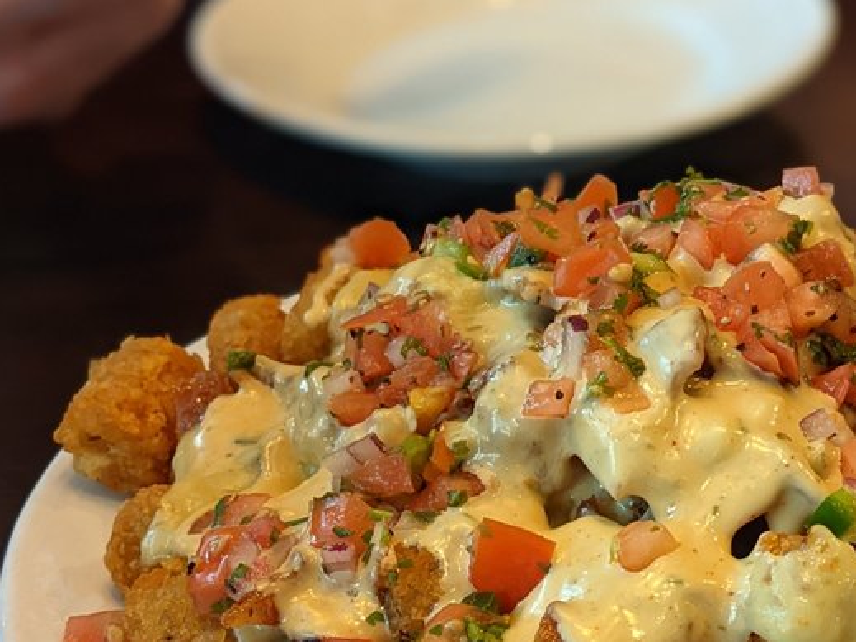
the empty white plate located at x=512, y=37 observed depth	25 in
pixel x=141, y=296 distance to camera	21 in
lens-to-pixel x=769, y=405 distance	13 in
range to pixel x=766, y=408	13 in
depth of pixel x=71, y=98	25 in
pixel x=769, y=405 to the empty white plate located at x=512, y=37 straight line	12 in
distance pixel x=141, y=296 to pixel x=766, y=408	9 in
